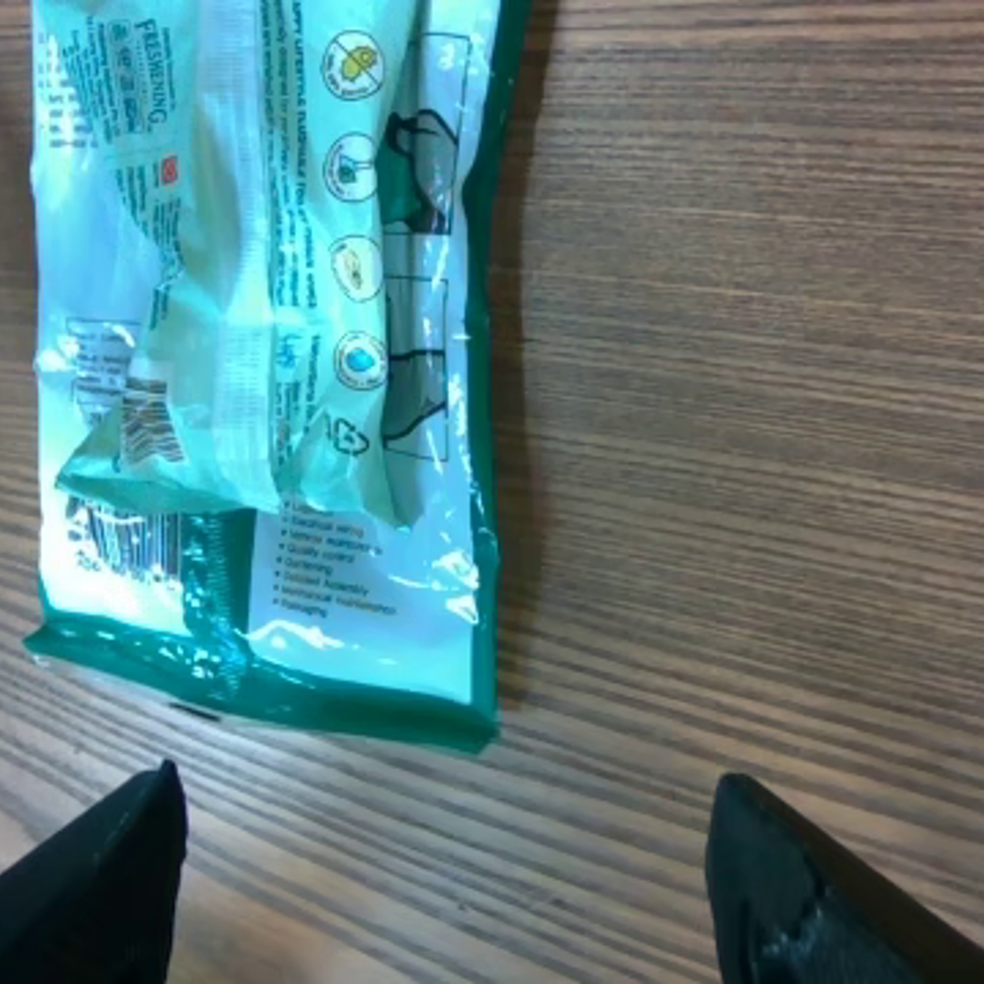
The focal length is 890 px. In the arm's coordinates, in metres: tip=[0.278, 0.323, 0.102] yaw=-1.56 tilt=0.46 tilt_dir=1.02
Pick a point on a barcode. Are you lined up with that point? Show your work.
Barcode: at (146, 427)
Where the gripper would land: (645, 562)
Offset right in the image ≈ -0.097 m
Offset up in the image ≈ 0.030 m
Image right, in the arm's axes = (cos(yaw), sin(yaw)) = (cos(-1.56), sin(-1.56)) = (0.011, -1.000)
Image up, in the arm's axes = (-sin(yaw), cos(yaw)) = (1.000, 0.011)
Move = offset right × image right + offset up × image up = -0.097 × (0.011, -1.000) + 0.030 × (1.000, 0.011) = (0.029, 0.097) m
New position = tip + move = (0.278, 0.323) + (0.029, 0.097) = (0.307, 0.420) m
Distance to move = √(0.029² + 0.097²) = 0.101 m
Lined up (within 0.02 m)? 0.101 ≥ 0.02, so no
